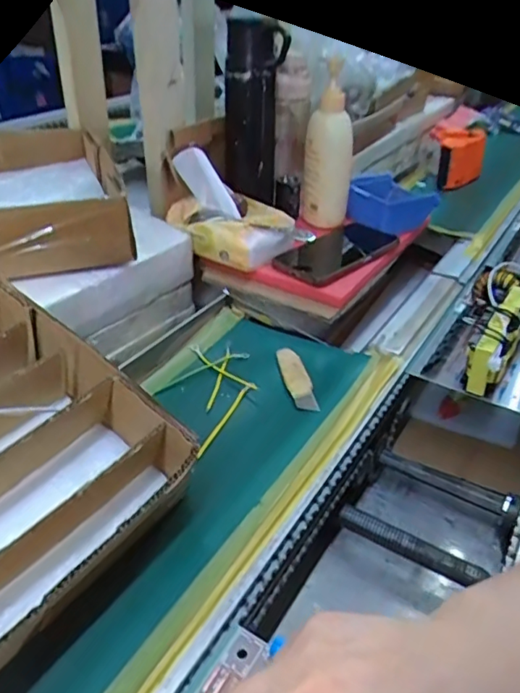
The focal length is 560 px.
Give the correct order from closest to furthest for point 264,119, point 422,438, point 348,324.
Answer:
point 422,438
point 264,119
point 348,324

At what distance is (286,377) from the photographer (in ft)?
1.69

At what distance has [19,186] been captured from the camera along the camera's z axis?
2.182 ft

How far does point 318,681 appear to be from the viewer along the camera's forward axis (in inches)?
7.97

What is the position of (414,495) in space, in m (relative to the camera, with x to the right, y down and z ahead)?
(0.151, 0.146, 0.543)

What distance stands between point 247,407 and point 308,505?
0.372 ft

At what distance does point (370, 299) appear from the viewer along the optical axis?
0.82 m

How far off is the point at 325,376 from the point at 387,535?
5.71 inches

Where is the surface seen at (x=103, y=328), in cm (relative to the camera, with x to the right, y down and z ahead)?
(-16.8, -1.9, 59.8)

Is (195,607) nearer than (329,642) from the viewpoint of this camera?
No

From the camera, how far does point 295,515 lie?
390mm

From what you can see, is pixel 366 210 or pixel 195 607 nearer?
pixel 195 607

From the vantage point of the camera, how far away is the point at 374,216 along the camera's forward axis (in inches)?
28.97

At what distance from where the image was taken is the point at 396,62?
1.05 m

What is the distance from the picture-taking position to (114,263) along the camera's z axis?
1.886ft

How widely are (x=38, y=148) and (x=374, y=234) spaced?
17.73 inches

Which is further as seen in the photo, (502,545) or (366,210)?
(366,210)

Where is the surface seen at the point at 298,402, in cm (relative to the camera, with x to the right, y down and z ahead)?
(3.3, 4.9, 48.5)

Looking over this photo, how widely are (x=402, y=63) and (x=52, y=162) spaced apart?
705 mm

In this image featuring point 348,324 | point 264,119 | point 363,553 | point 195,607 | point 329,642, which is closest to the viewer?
point 329,642

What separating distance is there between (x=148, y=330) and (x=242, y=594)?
0.38 metres

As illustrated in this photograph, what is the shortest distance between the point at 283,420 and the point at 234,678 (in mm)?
206

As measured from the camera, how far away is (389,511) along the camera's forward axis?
53.4 centimetres
